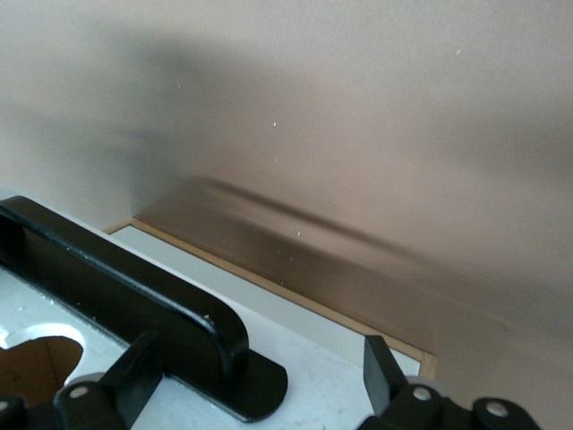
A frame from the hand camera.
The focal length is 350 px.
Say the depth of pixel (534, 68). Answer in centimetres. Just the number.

17.9

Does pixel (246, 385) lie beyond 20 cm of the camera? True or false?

False

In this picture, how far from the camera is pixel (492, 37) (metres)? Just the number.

0.182

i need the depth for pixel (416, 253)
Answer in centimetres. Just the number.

25.1

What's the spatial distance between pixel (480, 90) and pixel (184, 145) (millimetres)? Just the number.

235

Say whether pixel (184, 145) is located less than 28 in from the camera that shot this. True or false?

True

